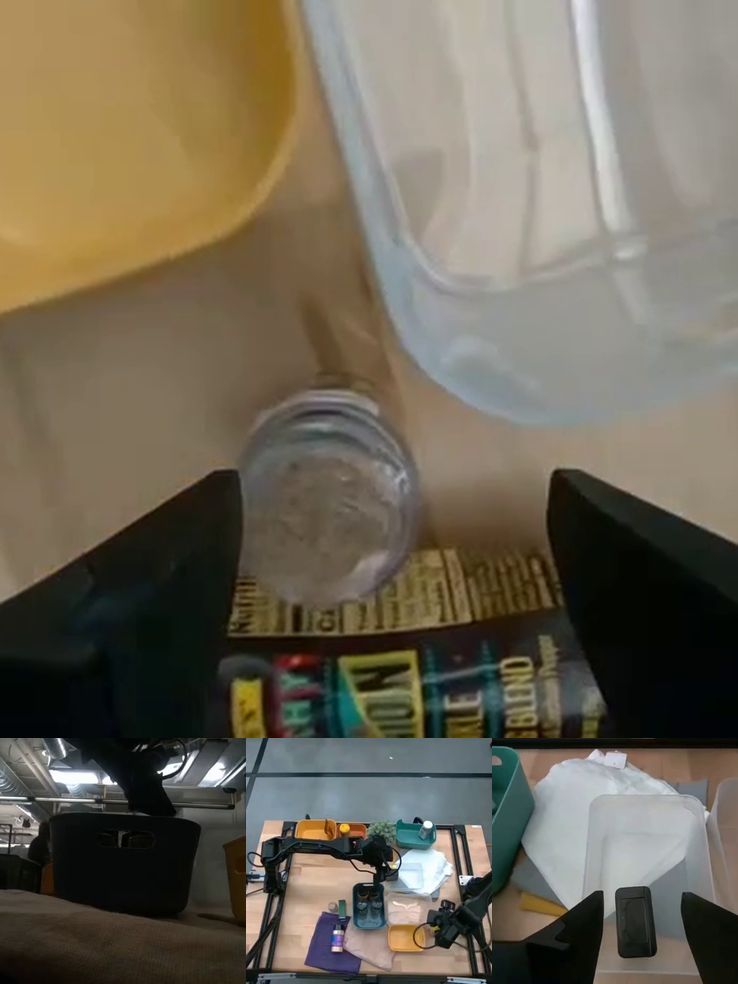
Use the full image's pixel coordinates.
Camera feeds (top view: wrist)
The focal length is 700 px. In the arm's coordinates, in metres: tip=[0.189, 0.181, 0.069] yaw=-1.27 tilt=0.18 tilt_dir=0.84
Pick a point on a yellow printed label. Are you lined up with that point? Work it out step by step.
Yellow printed label: at (403, 683)
Going straight down, the gripper lands at: (408, 398)
Offset right in the image ≈ 0.000 m
Offset up in the image ≈ -0.052 m
Image right, in the arm's axes = (cos(yaw), sin(yaw)) = (cos(-1.27), sin(-1.27)) = (0.296, -0.955)
Image up, in the arm's axes = (-sin(yaw), cos(yaw)) = (0.955, 0.296)
Move = offset right · image right + offset up · image up = 0.000 · (0.296, -0.955) + (-0.052) · (0.955, 0.296) = (-0.050, -0.015) m
New position = tip + move = (0.189, 0.181) + (-0.050, -0.015) = (0.139, 0.166) m
Length of the move = √((-0.050)² + (-0.015)²) = 0.052 m
Lined up (within 0.02 m)? 0.052 ≥ 0.02, so no
